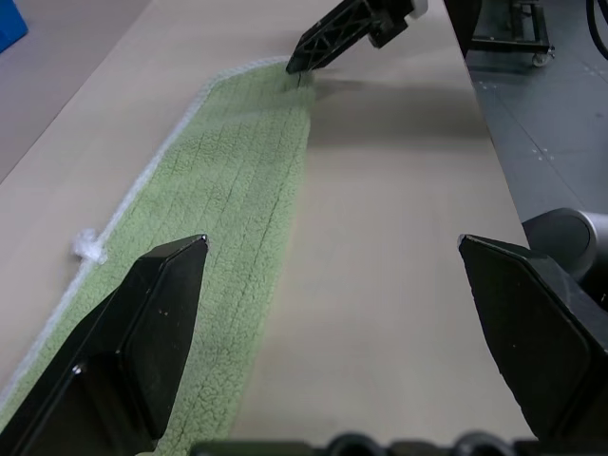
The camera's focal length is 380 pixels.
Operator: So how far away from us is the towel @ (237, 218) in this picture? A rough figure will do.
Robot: 9 inches
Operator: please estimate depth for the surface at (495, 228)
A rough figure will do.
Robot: 9 inches
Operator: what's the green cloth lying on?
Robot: The green cloth is lying on a pale, light-coloured tabletop.
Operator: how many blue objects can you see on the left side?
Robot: There's one blue object, partly cut off at the upper left edge.
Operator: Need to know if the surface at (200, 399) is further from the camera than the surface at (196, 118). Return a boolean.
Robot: false
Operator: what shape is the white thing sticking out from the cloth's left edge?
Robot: small fluffy tuft
